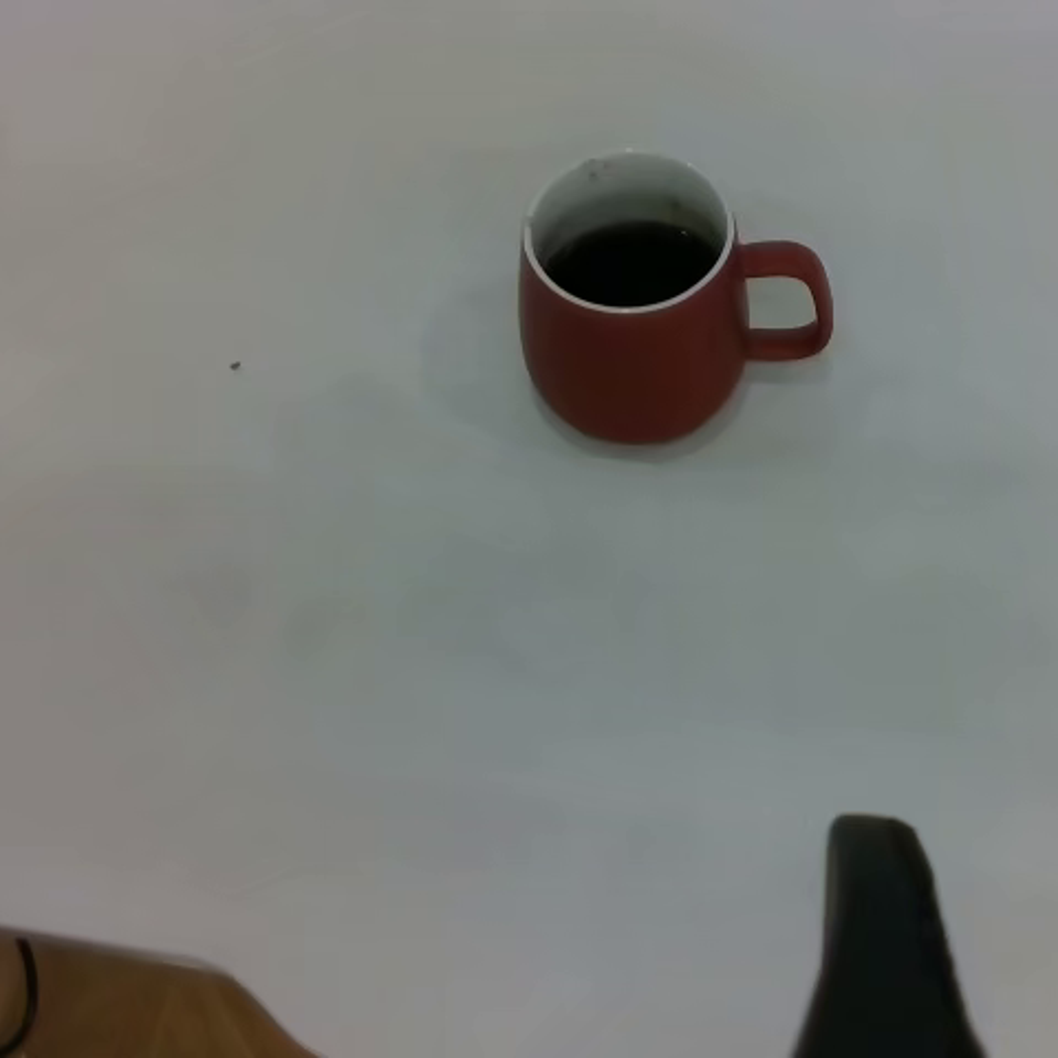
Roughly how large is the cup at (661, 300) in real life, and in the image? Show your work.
Actual size ≈ 10.9 cm
Endpoints: (577, 166), (727, 403)
Size in pixels = sqrt((727 - 577)^2 + (403 - 166)^2) = 280 px
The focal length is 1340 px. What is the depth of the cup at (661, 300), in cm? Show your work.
Depth = focal length * actual size / size in pixels = 1340 * 10.9 / 280 = 52.2 cm
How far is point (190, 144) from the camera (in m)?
0.640
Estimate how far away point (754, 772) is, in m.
0.488
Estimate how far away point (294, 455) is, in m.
0.556
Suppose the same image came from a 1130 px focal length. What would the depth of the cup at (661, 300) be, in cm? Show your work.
Depth = focal length * actual size / size in pixels = 1130 * 10.9 / 280 = 44.0 cm
